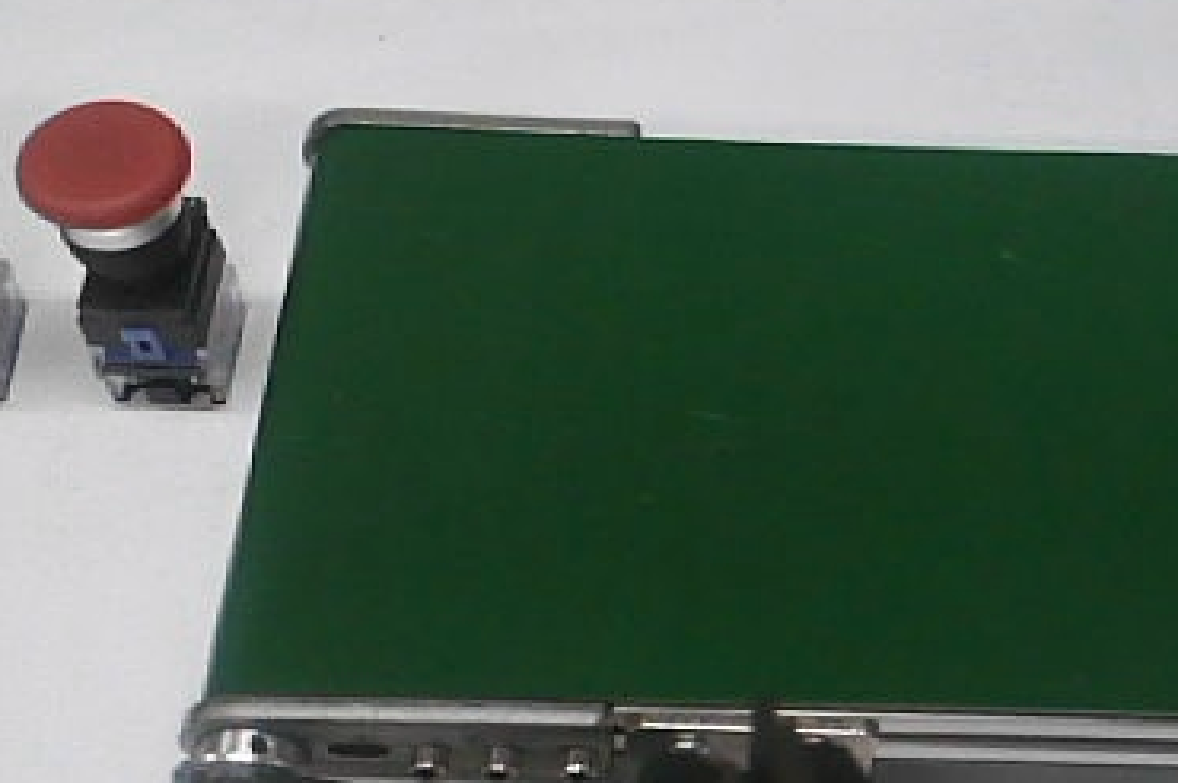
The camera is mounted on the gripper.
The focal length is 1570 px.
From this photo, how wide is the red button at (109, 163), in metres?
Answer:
0.037 metres.
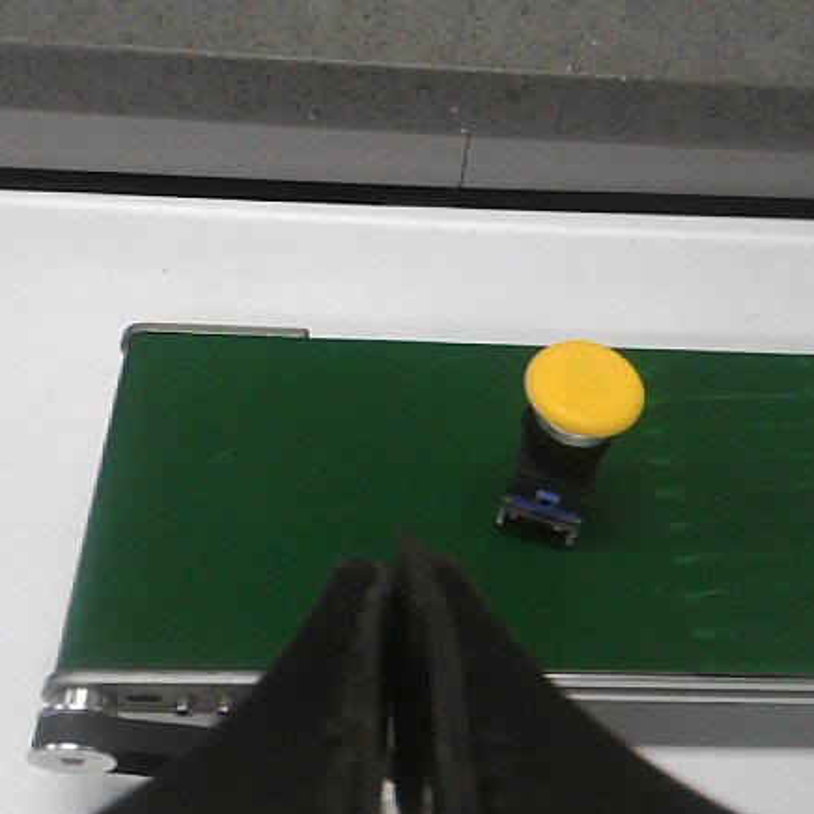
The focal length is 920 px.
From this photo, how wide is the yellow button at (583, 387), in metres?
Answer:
0.038 metres.
